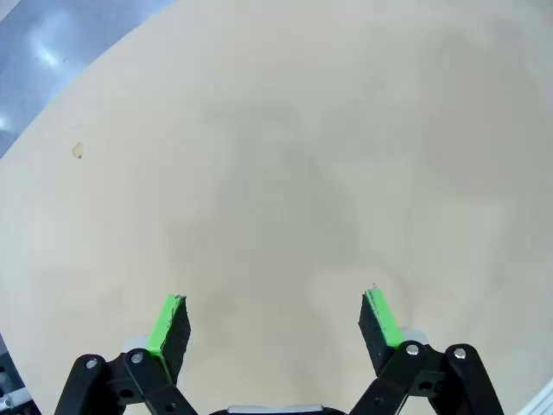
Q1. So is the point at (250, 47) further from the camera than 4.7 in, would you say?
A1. yep

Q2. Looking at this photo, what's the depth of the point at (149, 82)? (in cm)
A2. About 28.1 cm from the camera.

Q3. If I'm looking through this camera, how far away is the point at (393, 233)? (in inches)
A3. I'd estimate 9.5 in.

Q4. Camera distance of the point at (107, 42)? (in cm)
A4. The point at (107, 42) sits about 134.0 cm away.

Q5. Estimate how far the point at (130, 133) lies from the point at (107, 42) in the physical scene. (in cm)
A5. They're about 155.2 cm apart.

